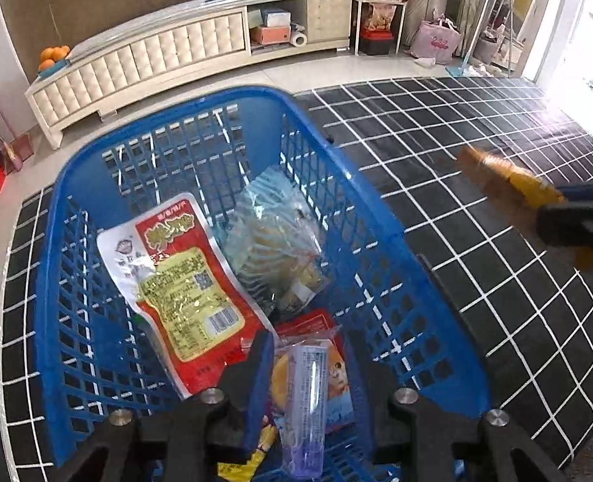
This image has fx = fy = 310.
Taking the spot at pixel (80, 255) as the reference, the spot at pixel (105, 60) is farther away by 33.2in.
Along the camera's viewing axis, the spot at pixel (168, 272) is 8.3in out.
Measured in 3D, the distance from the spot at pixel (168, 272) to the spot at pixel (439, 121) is 16.8in.
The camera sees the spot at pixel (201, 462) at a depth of 2.1in.
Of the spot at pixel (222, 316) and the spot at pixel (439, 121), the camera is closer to the spot at pixel (222, 316).
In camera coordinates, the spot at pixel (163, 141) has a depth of 8.0in.
